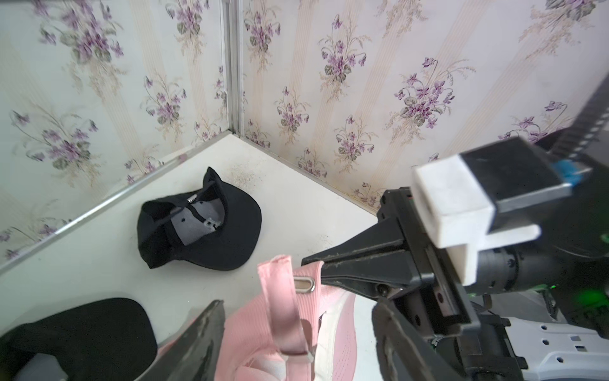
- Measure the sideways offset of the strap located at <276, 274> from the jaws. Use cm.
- My estimate is 1.3 cm left.
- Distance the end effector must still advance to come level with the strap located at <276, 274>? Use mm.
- Roughly 21 mm.
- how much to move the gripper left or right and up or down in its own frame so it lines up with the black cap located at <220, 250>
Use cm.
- You'd move 16.6 cm left and 22.2 cm down.
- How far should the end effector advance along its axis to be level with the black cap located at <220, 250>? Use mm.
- I'd say 281 mm.
